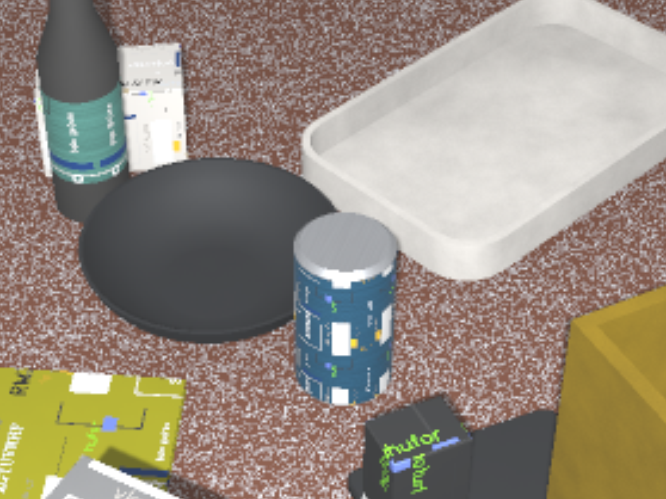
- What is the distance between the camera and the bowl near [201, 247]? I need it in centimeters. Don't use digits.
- One hundred twenty-four centimetres.
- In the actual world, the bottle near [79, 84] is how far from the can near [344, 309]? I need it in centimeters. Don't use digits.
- Twenty-seven centimetres.
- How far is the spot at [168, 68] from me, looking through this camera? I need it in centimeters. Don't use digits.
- One hundred twenty-eight centimetres.
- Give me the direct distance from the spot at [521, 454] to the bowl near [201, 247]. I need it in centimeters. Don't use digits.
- Thirty centimetres.
